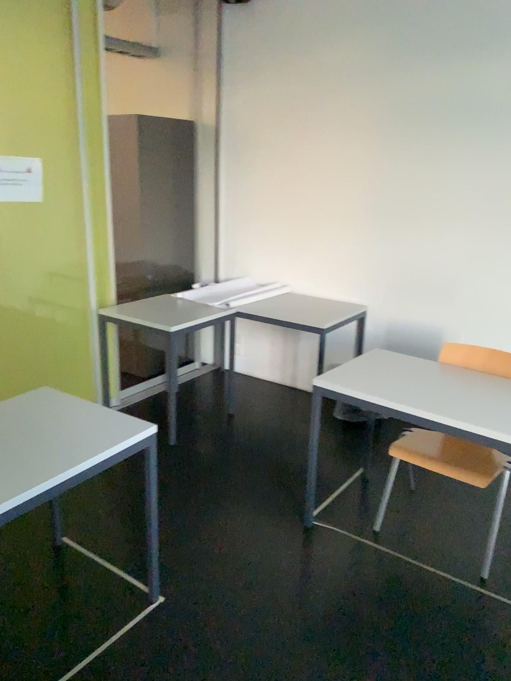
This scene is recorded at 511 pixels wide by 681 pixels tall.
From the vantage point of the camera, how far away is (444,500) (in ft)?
9.25

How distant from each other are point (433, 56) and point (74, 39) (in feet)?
6.52

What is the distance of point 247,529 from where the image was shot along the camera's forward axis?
2574 mm

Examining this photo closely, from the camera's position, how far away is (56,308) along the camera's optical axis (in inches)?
130

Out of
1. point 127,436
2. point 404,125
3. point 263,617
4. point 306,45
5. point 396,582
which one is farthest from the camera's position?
point 306,45

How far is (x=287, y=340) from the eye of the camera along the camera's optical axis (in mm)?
4207

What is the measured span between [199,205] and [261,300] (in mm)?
1114

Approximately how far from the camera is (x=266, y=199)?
4.02 meters

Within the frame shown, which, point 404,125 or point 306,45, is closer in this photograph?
point 404,125

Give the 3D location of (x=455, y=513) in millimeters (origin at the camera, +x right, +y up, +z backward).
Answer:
(961, -864, -2709)

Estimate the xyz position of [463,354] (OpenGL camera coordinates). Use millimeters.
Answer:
(980, -98, -2656)

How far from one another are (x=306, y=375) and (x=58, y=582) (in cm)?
235

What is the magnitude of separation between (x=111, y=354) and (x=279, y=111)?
1974mm

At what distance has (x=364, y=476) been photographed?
304 cm

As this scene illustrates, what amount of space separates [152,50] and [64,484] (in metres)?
3.71

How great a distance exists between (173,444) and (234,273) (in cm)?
153

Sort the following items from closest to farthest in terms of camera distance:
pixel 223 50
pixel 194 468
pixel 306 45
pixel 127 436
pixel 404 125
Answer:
1. pixel 127 436
2. pixel 194 468
3. pixel 404 125
4. pixel 306 45
5. pixel 223 50

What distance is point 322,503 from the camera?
2.77 meters

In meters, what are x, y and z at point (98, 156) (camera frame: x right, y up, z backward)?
(-0.91, 1.03, -3.30)

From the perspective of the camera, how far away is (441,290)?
343 cm

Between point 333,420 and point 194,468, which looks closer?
point 194,468

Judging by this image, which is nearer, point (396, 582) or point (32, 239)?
point (396, 582)

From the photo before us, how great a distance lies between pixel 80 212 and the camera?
3.30m
